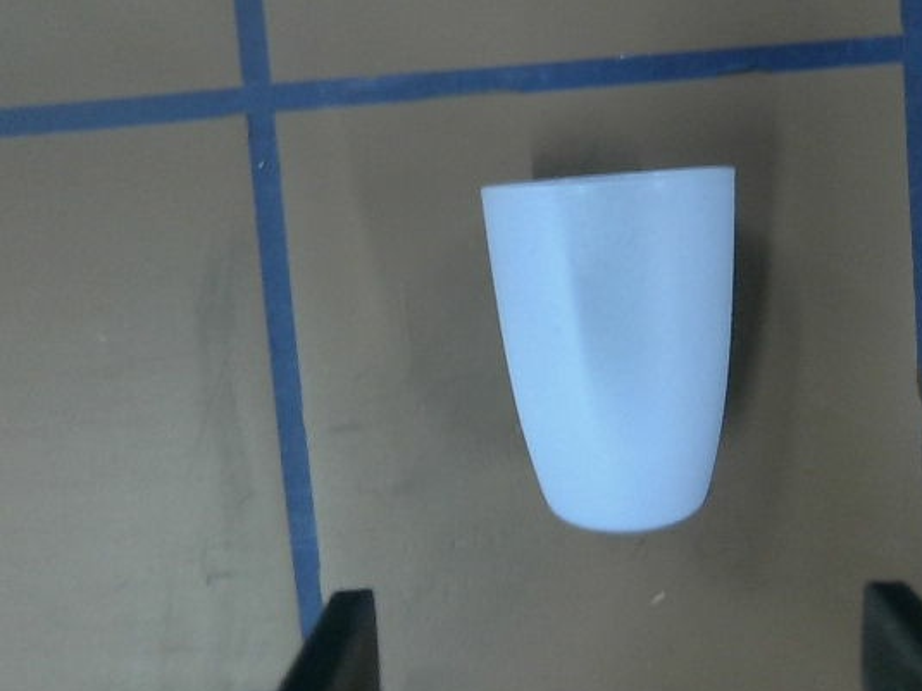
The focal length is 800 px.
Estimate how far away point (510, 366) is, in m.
0.25
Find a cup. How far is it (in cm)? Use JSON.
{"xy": [614, 262], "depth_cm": 22.5}
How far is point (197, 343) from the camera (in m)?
0.29
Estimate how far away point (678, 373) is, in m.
0.23
